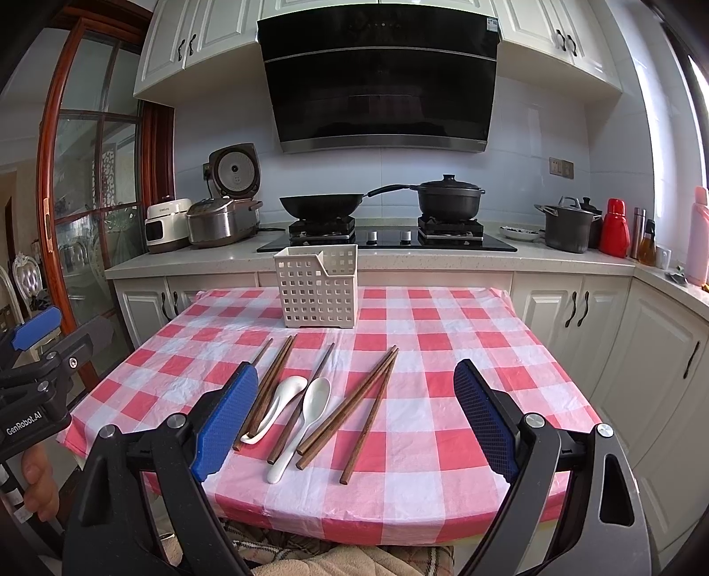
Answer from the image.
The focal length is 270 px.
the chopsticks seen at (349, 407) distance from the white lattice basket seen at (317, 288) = 245 mm
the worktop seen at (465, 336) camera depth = 484 mm
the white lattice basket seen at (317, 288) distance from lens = 507 mm
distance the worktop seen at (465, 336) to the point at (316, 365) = 278 mm
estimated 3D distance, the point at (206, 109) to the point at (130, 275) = 987 mm
